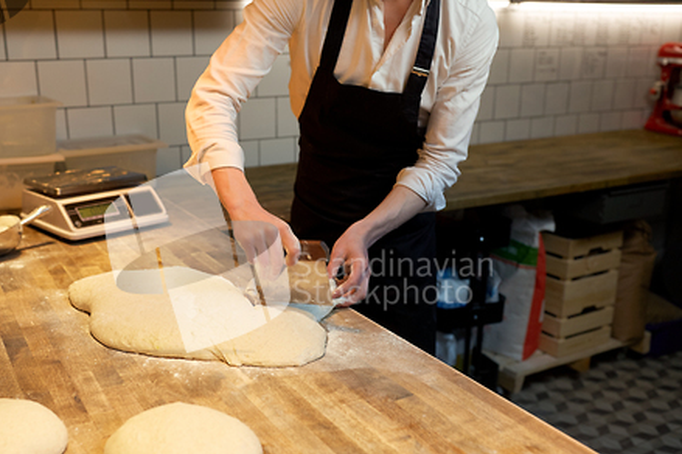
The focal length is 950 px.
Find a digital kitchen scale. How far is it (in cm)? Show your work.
Pixel: (93, 202)
Opposite edges: (22, 201), (163, 206)
Span in pixels = √((163 − 22)² + (206 − 201)²) = 141 px
Real span ≈ 30.9 cm
Depth = focal length × real span / span in pixels = 950 × 30.9 / 141 = 208.2 cm
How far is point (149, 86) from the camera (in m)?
2.572
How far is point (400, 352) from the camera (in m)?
1.561
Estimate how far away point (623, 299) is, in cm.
294.7
